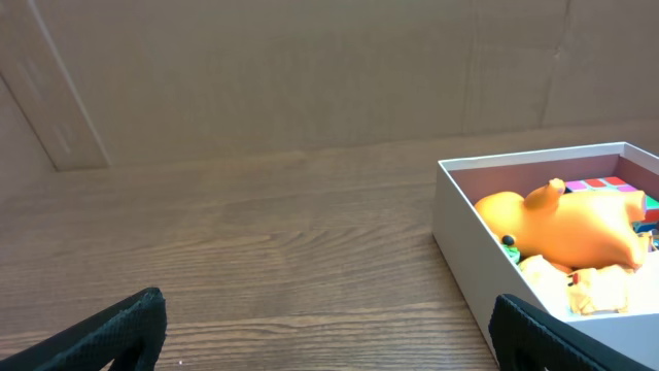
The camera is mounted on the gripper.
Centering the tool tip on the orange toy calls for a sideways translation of 19.2 cm right.
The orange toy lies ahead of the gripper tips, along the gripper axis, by 15.3 cm.
